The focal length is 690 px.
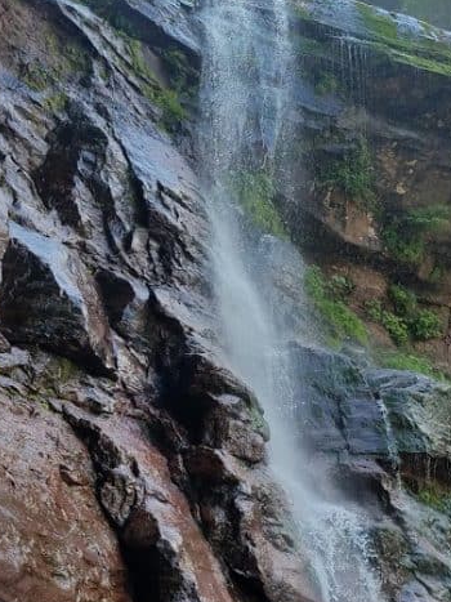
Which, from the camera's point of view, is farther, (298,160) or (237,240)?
(298,160)

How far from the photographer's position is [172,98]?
44.6 ft

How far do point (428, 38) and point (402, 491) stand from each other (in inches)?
404

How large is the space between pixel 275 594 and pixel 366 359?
245 inches

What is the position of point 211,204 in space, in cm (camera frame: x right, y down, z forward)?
(-22, -159, 1181)

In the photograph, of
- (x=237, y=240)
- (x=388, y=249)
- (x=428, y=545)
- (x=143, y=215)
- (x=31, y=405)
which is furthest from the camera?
(x=388, y=249)

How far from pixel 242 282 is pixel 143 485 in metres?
5.37

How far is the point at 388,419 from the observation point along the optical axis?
8.87 metres

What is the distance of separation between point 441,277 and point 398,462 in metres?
6.64

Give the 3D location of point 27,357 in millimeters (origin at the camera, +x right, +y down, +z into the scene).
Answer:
(-1816, 530, 6377)

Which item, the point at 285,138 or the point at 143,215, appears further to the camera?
the point at 285,138

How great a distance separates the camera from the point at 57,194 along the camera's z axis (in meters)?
9.28

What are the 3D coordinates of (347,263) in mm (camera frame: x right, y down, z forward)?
(2460, -732, 14005)

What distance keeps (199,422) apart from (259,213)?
268 inches

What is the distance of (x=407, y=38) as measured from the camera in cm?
1459

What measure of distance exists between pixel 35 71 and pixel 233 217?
12.6 ft

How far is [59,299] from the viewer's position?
696 cm

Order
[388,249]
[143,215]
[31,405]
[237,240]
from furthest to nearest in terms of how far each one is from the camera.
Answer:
[388,249] → [237,240] → [143,215] → [31,405]

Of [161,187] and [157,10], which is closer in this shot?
[161,187]

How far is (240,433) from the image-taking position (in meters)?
6.83

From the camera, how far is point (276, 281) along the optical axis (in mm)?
11844

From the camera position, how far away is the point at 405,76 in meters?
13.8

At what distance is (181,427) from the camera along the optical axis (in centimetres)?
686
